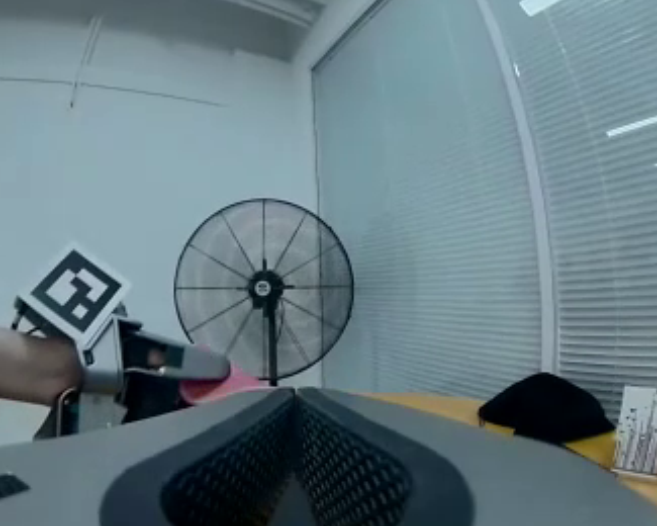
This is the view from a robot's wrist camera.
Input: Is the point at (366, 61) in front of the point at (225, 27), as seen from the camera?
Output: Yes.
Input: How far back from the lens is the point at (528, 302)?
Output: Looks like 2.4 ft.
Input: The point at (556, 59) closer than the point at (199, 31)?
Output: Yes.
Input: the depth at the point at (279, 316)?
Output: Around 4.2 ft.
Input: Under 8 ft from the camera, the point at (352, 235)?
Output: Yes.
